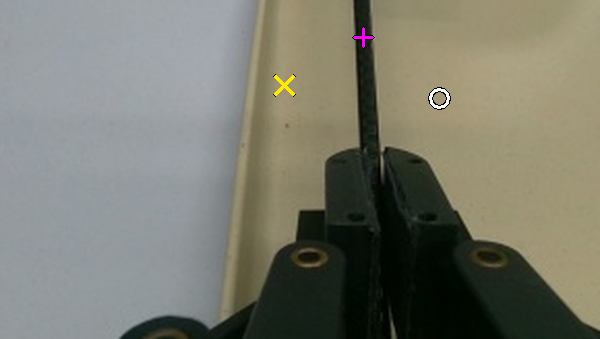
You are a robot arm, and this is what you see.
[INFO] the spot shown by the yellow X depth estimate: 0.163 m.
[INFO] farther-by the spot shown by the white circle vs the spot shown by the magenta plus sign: 0.032 m.
